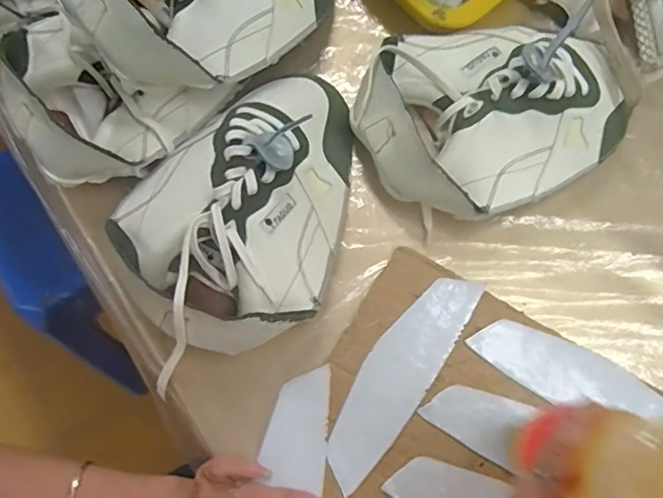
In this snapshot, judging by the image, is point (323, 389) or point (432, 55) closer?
point (323, 389)

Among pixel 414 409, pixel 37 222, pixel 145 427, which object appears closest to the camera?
pixel 414 409

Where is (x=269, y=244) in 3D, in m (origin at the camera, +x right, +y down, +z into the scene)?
(-0.045, -0.003, 0.400)

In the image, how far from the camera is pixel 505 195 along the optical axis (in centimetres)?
41.9

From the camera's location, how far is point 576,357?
40.4cm

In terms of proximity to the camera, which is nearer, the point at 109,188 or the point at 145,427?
the point at 109,188

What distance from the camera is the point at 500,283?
42.9cm

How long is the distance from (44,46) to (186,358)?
0.293 m

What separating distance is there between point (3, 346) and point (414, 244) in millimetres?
1089

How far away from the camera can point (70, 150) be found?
0.424 meters

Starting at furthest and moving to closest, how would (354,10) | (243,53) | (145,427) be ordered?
(145,427) > (354,10) > (243,53)

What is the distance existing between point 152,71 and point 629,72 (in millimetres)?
373

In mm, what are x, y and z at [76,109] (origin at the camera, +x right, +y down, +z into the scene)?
(-222, -121, 482)

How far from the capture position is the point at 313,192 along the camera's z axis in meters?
0.428

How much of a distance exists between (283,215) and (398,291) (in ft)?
0.354

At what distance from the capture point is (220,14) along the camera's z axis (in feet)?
1.440

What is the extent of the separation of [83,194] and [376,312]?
26.0cm

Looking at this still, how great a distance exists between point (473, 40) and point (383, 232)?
179 millimetres

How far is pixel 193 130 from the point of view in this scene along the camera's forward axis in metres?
0.448

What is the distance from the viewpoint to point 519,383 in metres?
0.396

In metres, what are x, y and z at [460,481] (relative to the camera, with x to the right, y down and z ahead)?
(0.093, 0.168, 0.379)

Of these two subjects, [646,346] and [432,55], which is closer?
[646,346]

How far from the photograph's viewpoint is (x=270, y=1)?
449mm
